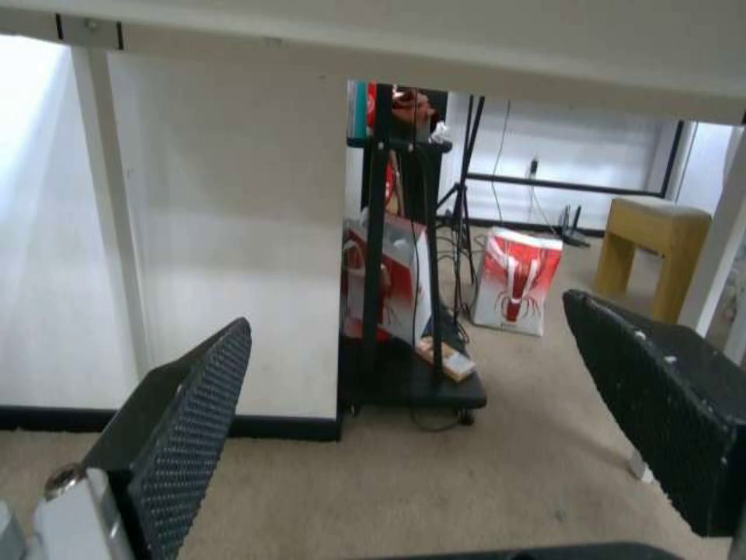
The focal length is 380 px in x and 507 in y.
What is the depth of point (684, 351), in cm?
8.2
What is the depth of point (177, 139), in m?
0.75
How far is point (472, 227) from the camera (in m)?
2.97
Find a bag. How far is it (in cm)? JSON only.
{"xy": [519, 265], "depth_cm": 146.8}
